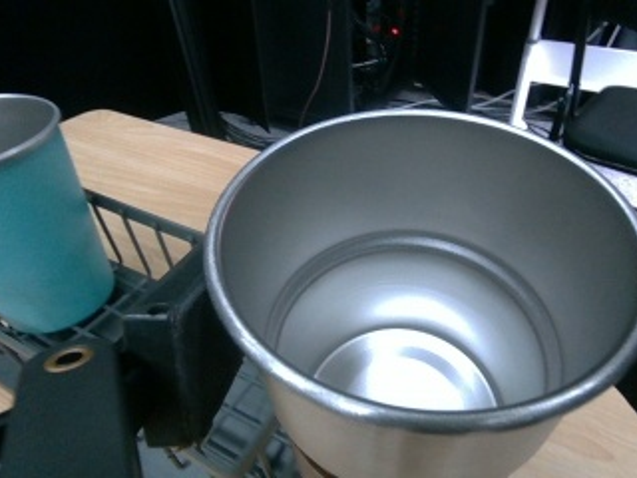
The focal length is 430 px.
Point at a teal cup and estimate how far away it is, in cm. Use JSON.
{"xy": [18, 212], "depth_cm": 19.8}
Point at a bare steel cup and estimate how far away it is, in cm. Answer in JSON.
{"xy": [426, 307], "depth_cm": 13.1}
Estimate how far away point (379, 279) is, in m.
0.13
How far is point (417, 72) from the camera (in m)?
2.00
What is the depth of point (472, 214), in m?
0.11
